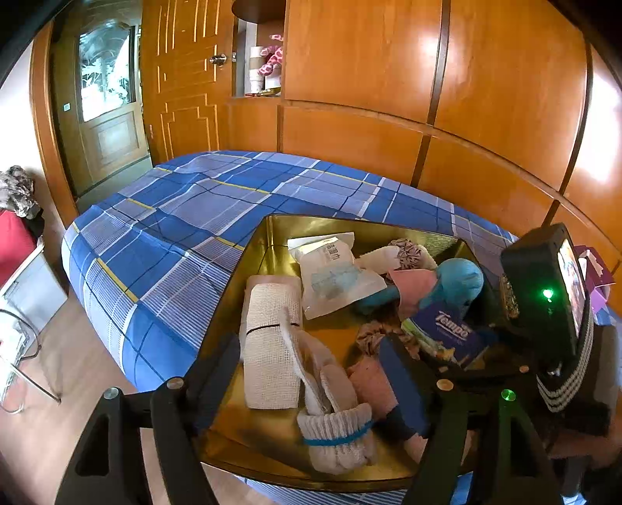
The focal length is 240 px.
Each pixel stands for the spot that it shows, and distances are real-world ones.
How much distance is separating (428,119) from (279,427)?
23.70 inches

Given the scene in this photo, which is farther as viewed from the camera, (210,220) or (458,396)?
(210,220)

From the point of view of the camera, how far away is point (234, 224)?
1.187 ft

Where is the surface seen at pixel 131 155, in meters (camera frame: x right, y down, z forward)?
(-2.457, -1.606, 2.340)

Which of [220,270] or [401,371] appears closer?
[401,371]

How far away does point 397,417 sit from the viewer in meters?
0.14

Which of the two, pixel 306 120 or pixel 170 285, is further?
pixel 306 120

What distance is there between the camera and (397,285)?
0.23 m

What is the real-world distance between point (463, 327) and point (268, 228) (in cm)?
24.8

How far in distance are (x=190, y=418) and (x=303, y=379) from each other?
0.09m

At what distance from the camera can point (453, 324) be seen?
0.18m

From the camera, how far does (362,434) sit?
12.3 centimetres

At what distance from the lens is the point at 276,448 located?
0.498 ft

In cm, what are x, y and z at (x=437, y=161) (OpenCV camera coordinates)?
(30.0, -25.6, 45.8)

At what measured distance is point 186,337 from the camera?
21.6 centimetres

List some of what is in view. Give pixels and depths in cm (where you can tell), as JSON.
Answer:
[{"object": "white glove", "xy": [331, 407], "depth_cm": 13.5}, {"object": "rolled white towel", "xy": [269, 342], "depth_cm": 16.9}, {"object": "door", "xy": [109, 116]}, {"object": "blue plaid bedspread", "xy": [175, 232], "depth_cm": 33.6}, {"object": "gold tray", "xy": [271, 241], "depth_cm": 31.1}, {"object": "plastic packet", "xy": [331, 272], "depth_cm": 23.7}]

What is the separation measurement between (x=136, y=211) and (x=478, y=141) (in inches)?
29.70

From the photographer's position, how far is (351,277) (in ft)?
0.75
